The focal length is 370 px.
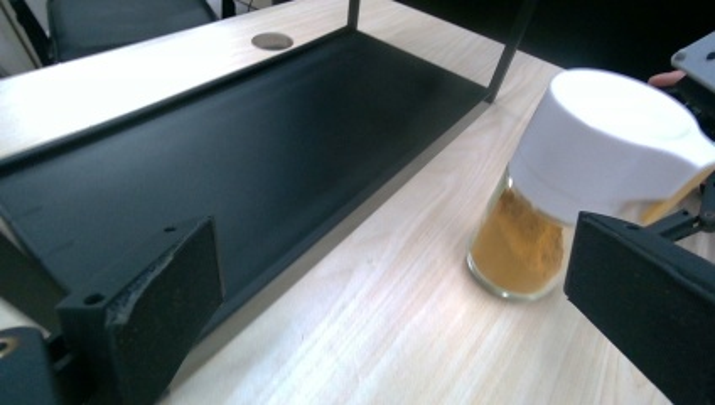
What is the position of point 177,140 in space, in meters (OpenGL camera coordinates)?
(-0.135, 0.047, -0.274)

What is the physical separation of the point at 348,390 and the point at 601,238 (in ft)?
0.460

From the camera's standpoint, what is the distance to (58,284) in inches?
7.40

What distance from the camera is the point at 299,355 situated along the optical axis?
0.611ft

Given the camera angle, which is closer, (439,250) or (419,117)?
(439,250)

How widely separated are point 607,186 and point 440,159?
0.163 metres

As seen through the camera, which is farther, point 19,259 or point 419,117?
point 419,117

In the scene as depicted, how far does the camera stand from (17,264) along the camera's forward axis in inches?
7.64

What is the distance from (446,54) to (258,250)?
348mm

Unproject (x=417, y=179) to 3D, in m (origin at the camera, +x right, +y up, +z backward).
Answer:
(0.046, 0.018, -0.281)

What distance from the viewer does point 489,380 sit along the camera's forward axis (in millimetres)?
189

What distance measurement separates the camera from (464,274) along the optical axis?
22.9 cm

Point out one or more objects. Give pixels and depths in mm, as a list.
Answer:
- jar (528, 245): 186 mm

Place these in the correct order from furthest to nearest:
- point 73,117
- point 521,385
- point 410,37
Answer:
point 410,37
point 73,117
point 521,385

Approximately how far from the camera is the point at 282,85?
0.342 metres

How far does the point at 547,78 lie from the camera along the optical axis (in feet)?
1.421

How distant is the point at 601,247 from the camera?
8.3 centimetres

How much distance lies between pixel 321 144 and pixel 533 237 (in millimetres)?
171
